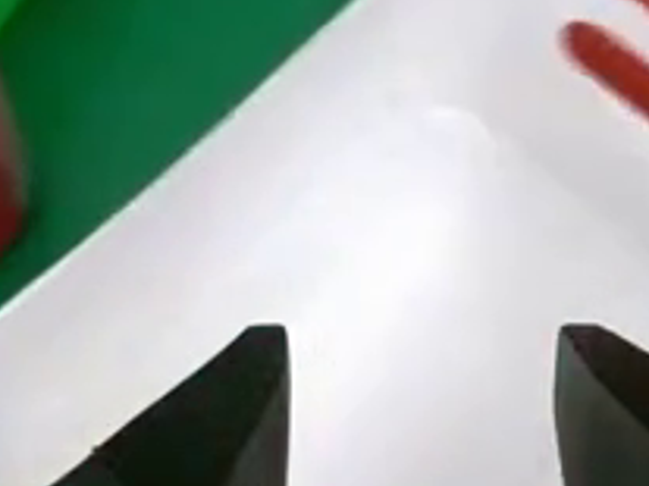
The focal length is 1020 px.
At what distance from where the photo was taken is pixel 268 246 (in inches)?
12.24

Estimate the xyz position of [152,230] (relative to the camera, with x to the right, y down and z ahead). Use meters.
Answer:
(-0.041, -0.003, 0.240)

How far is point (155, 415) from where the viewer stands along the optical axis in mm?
82

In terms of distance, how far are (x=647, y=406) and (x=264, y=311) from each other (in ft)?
0.747

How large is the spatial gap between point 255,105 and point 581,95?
10.6 centimetres

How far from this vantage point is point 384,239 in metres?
0.318

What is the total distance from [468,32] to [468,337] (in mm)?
91

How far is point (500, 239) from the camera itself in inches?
12.63

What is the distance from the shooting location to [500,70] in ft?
1.017

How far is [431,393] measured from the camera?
302 mm

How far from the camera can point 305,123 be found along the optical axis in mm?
278

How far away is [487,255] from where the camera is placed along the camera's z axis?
0.319 m

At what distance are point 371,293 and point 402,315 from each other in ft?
0.038

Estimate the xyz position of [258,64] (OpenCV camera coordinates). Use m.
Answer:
(-0.023, -0.061, 0.345)

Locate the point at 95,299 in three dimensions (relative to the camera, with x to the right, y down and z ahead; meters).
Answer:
(-0.054, 0.013, 0.237)

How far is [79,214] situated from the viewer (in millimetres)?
319

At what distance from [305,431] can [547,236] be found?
9.8 centimetres

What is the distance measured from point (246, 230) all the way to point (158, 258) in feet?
0.145
